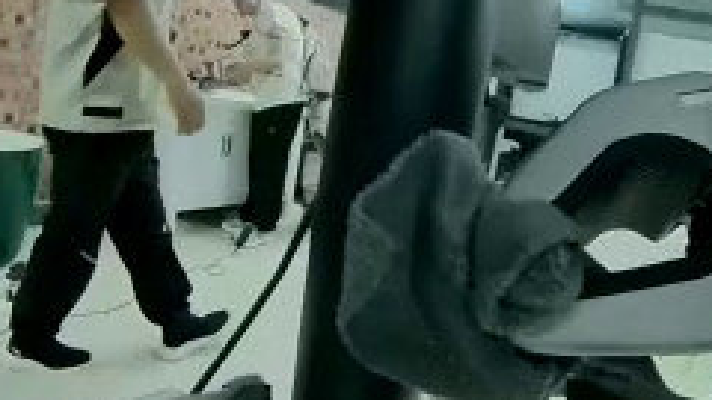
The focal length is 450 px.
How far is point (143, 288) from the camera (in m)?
1.389
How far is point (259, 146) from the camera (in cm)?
258.0
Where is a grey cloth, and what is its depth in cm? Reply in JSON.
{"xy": [455, 265], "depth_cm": 11.0}
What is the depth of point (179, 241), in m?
2.302
